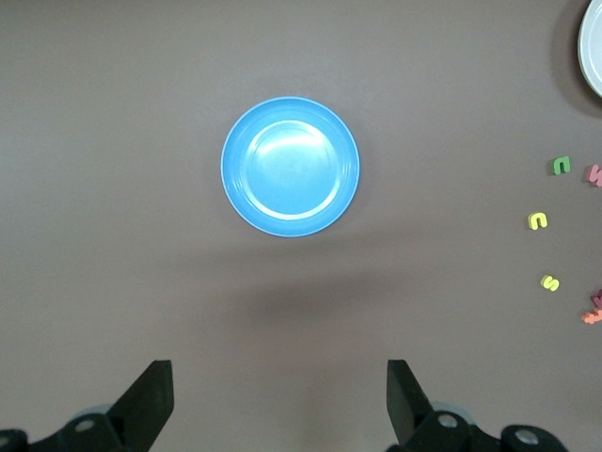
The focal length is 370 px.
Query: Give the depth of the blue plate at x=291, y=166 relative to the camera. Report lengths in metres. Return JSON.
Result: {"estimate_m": 0.535}
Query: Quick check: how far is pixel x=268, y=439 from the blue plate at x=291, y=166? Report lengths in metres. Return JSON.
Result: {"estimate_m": 0.462}
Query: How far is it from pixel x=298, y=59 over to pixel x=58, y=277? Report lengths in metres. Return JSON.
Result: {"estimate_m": 0.496}
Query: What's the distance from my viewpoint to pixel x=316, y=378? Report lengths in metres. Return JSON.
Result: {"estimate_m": 0.601}
